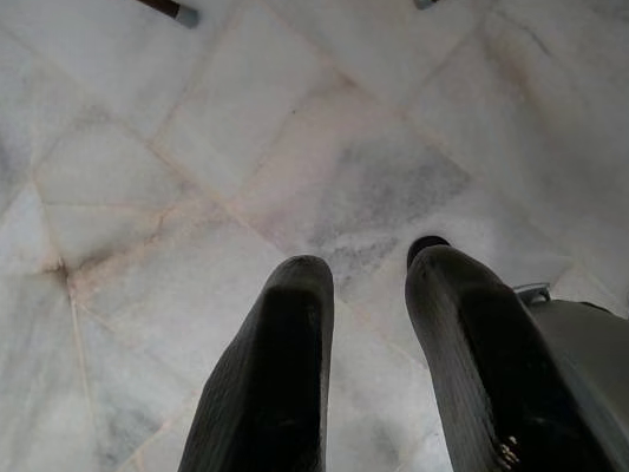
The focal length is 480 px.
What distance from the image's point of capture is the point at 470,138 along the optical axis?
0.66 meters

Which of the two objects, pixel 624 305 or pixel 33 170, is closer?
pixel 624 305

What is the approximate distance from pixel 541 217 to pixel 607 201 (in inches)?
3.67

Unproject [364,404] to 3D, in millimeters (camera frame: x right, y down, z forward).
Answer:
(70, 238, 673)

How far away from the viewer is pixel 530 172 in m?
0.65

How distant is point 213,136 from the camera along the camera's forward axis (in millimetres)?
697

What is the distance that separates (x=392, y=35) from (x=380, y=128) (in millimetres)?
133

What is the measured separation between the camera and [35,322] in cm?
72.6

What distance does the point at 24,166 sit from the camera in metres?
0.73

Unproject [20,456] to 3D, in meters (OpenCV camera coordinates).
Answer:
(-0.435, 0.326, 0.727)

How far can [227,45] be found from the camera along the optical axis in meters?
0.70

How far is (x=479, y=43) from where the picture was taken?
0.66 metres

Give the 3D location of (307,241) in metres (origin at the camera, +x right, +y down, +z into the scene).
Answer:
(-0.009, 0.008, 0.682)

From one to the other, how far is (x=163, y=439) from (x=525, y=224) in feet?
1.98

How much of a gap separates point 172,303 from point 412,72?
1.562ft

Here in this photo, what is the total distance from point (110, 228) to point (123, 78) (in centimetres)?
22.0

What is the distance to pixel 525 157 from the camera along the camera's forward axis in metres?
0.66

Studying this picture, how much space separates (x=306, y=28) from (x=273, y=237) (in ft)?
0.99

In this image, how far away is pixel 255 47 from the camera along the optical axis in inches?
27.28
